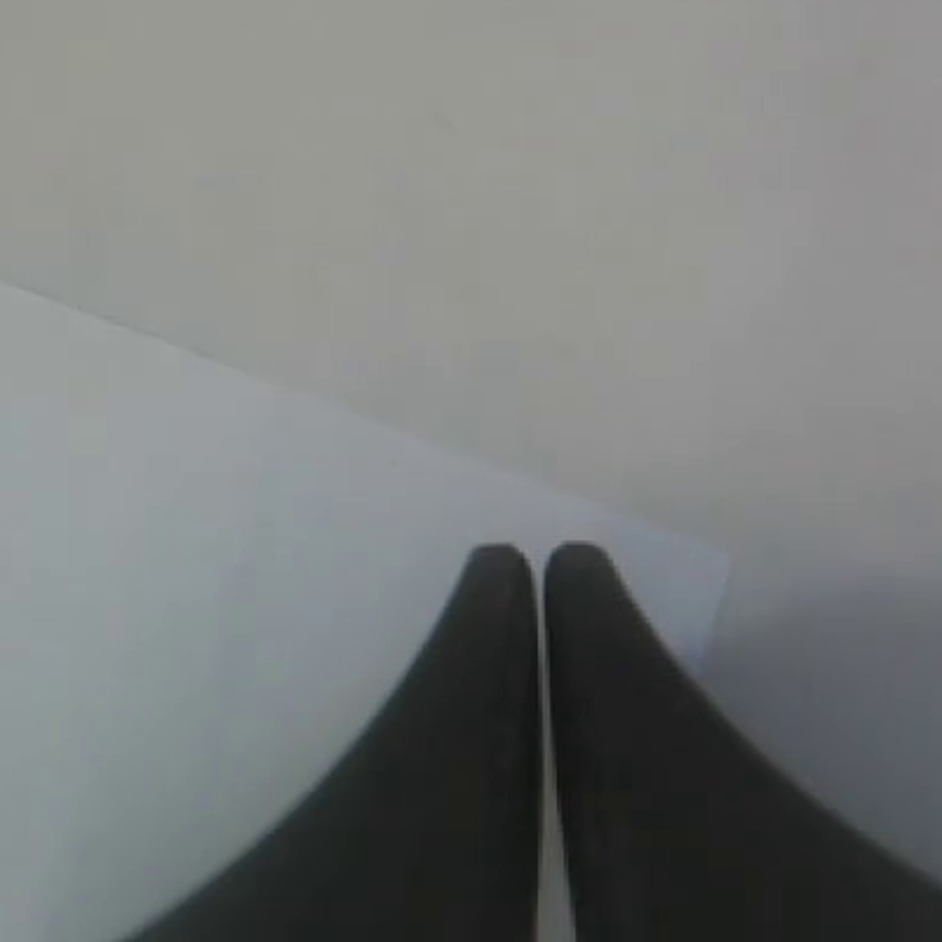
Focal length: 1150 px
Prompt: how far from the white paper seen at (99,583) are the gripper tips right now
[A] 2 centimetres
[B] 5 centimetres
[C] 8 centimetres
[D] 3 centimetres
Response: C

